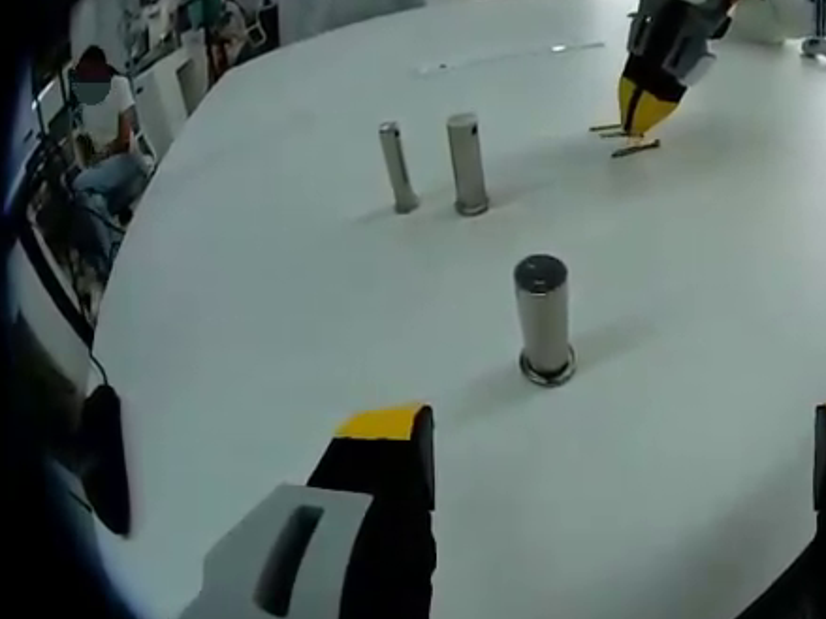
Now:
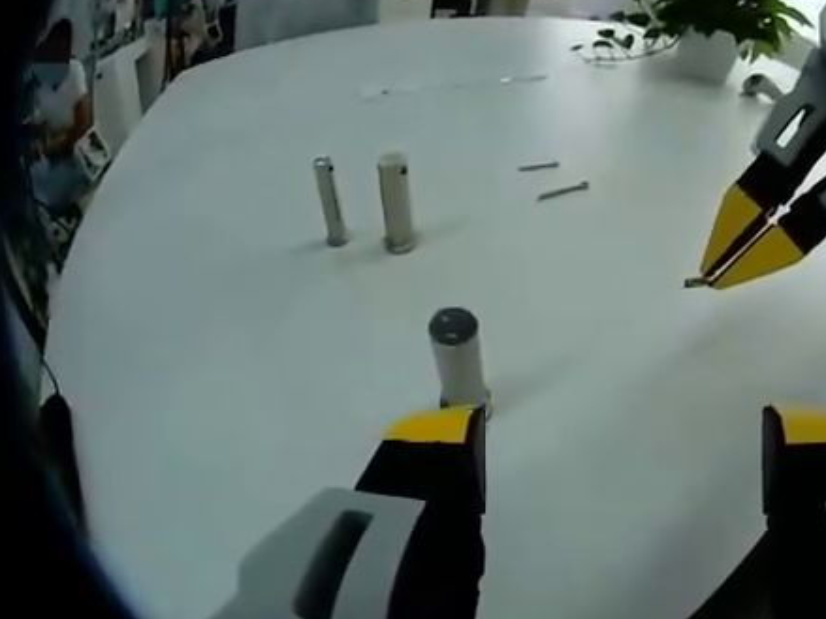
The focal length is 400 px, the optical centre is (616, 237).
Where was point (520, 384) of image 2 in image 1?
[605, 339]
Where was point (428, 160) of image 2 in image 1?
[494, 127]
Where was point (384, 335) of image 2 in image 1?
[459, 296]
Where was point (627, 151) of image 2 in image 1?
[695, 110]
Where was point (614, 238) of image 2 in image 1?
[691, 193]
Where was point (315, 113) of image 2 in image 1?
[372, 91]
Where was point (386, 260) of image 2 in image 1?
[459, 222]
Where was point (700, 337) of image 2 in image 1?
[783, 291]
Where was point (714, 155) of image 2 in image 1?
[781, 113]
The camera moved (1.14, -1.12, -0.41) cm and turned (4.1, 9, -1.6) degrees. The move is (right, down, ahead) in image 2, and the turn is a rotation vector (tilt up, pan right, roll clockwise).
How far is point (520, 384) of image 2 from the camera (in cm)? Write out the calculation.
Same point in image 1: (605, 339)
Lens distortion: too large to triangulate
Estimated depth ~ 19.2 cm
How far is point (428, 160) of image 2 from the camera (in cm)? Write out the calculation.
Same point in image 1: (494, 127)
Lens distortion: too large to triangulate
Estimated depth ~ 33.4 cm
